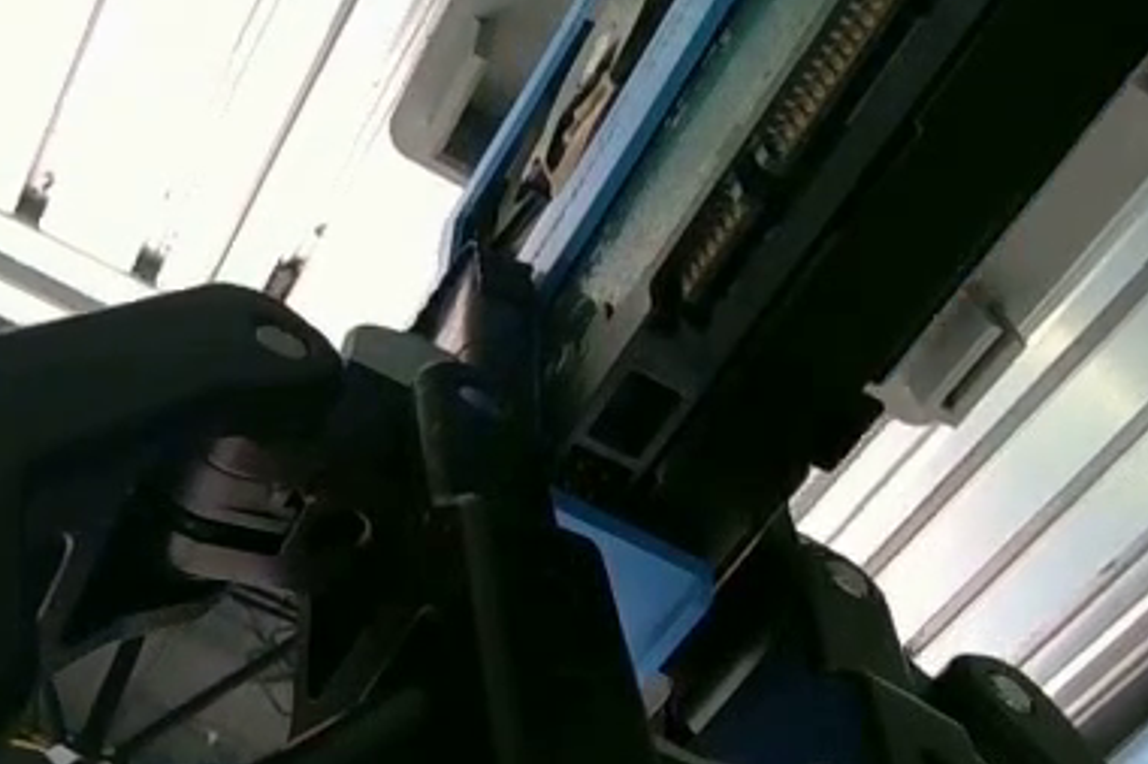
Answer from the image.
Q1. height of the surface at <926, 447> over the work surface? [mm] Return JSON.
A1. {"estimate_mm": 0}

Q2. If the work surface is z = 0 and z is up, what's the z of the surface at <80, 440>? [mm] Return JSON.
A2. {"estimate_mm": 288}

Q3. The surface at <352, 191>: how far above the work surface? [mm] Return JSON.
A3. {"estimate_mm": 0}

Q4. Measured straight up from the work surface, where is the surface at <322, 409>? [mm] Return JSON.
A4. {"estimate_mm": 267}

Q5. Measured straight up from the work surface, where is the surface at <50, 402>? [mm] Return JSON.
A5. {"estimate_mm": 285}

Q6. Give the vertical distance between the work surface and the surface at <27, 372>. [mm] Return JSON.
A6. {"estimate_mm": 282}

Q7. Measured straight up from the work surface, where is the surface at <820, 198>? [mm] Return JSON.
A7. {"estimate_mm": 257}

